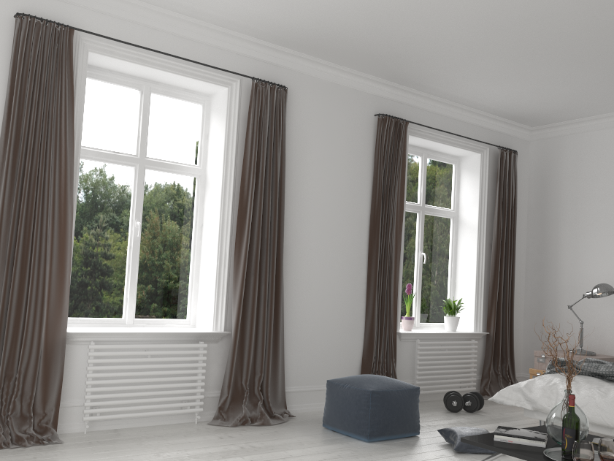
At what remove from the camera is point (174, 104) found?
527cm

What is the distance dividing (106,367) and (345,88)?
125 inches

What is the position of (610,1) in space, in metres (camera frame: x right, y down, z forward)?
(1.98, -1.49, 4.25)

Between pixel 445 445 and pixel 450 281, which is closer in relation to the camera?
pixel 445 445

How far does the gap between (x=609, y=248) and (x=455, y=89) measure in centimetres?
233

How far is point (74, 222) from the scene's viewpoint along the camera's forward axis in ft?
14.6

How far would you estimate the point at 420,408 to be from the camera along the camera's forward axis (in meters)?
5.92

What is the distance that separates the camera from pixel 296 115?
5.56 metres

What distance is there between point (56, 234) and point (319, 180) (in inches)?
91.3

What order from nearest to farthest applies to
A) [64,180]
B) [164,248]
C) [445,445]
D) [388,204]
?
[64,180], [445,445], [164,248], [388,204]

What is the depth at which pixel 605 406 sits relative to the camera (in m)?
4.15

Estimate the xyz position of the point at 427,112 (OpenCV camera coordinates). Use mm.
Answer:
(1213, -1182, 6534)

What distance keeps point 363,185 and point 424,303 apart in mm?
1698

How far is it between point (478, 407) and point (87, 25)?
14.8ft

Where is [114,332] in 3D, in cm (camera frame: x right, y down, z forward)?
(-133, 70, 446)

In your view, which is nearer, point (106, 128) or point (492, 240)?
point (106, 128)

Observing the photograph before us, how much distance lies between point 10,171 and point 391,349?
358cm

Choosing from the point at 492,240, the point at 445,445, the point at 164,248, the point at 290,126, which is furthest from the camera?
the point at 492,240

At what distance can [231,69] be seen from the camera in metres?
5.19

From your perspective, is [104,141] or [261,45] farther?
[261,45]

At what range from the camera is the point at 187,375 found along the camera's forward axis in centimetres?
486

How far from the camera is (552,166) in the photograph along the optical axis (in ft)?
23.9

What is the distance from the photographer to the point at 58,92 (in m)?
4.26
